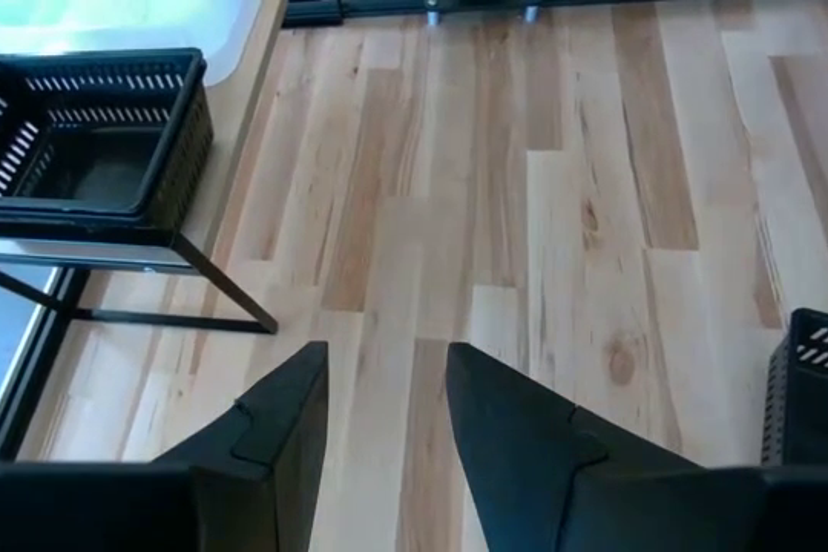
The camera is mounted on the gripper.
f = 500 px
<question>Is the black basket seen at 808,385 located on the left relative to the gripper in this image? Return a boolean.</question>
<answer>False</answer>
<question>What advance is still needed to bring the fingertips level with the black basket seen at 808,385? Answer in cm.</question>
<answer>19.6 cm.</answer>
